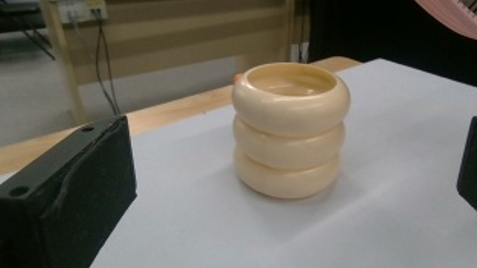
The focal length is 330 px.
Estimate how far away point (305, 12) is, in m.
1.916
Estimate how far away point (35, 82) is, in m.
2.309
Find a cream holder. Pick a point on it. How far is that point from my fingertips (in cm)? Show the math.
Where the fingertips would meet: pixel (289, 127), depth ~ 11.2 cm
Cream holder: pixel (290, 98), depth ~ 25.7 cm
Ahead = object depth - fingertip depth = 25.7 - 11.2 = 14.5 cm
Right of the fingertips ~ 1.3 cm
Down from the fingertips ~ -2.0 cm
Straight-line distance = sqrt(ahead**2 + right**2 + down**2) = sqrt(14.5**2 + 1.3**2 + (-2.0)**2) = 14.7 cm
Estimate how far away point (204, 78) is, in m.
2.335
